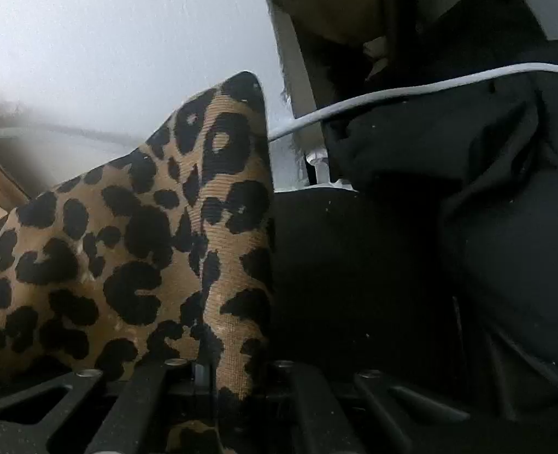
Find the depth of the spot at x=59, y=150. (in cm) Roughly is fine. 25 cm
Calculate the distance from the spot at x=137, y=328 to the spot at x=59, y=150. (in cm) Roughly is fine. 17 cm
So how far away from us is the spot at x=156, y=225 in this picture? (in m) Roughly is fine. 0.15 m
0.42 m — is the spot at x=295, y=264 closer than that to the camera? yes
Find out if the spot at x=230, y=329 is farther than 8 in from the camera no
